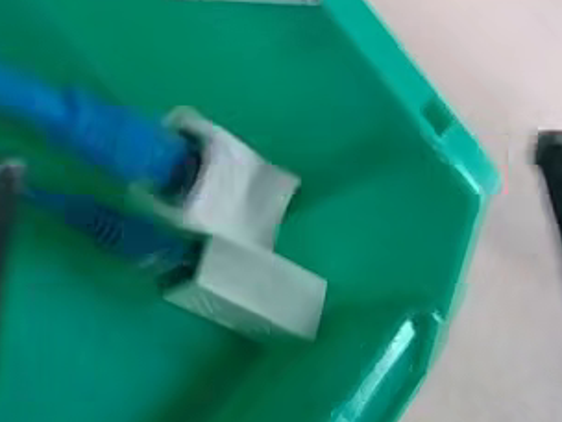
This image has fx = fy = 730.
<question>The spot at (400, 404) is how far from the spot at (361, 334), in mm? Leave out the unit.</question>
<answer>20</answer>
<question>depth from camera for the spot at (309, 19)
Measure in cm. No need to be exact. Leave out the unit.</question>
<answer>16</answer>
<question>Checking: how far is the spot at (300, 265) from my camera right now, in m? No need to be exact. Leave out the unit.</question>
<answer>0.20</answer>
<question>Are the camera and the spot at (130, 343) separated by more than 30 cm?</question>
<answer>no</answer>
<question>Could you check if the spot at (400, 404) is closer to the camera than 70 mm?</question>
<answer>no</answer>
